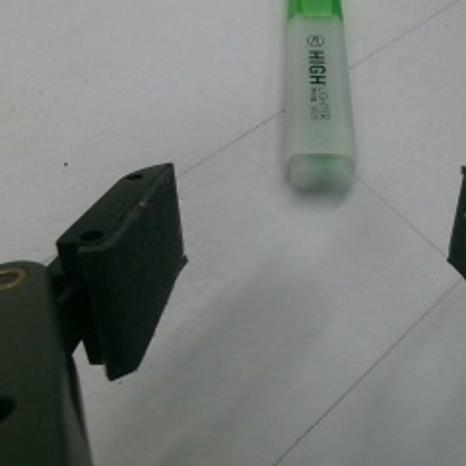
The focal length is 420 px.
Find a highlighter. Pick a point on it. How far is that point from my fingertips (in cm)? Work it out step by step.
Where the fingertips would meet: at (308, 215), depth ≈ 10.8 cm
Highlighter: at (319, 107), depth ≈ 15.5 cm
Ahead = object depth - fingertip depth = 15.5 - 10.8 = 4.7 cm
Right of the fingertips ≈ 0.6 cm
Down from the fingertips ≈ -4.1 cm
Total distance = √(ahead² + right² + down²) = √(4.7² + 0.6² + (-4.1)²) = 6.3 cm
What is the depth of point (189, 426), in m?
0.12
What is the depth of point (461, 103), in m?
0.18
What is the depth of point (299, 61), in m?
0.17
